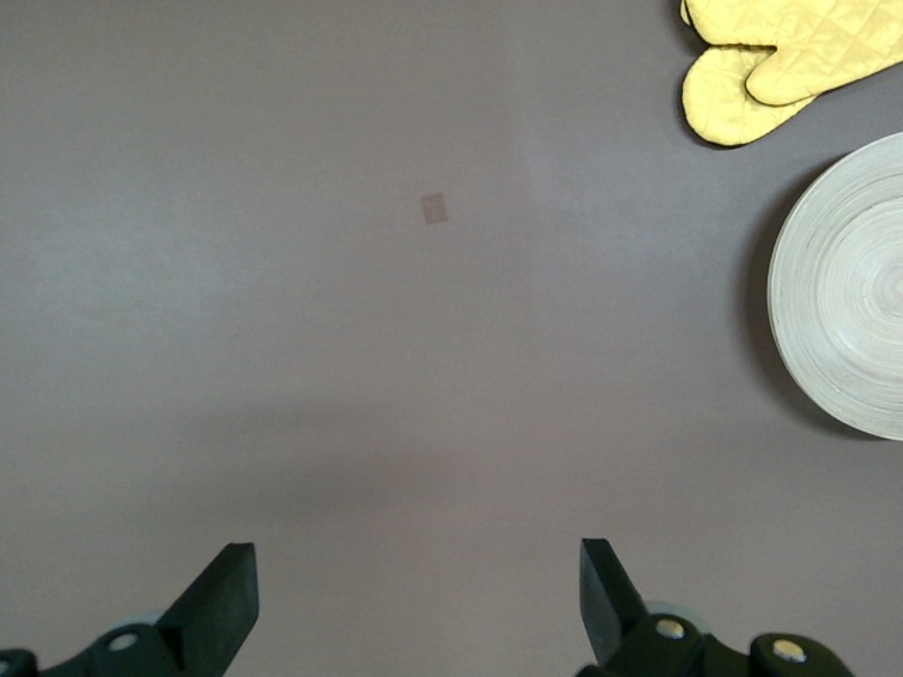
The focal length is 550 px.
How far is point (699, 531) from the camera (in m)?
0.588
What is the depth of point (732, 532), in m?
0.587
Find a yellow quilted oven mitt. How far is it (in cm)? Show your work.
Pixel: (725, 116)
Edge pixels: (701, 55), (769, 130)
Apparent size = sqrt((769 - 701)^2 + (130 - 55)^2) = 101 px
True size: about 10.0 cm
Depth = focal length * true size / apparent size = 550 * 10.0 / 101 = 54.5 cm
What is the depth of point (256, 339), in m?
0.592
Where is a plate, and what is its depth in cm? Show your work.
Pixel: (835, 274)
Edge pixels: (835, 164), (835, 416)
Apparent size = 416 - 164 = 252 px
True size: about 24.3 cm
Depth = focal length * true size / apparent size = 550 * 24.3 / 252 = 53.0 cm
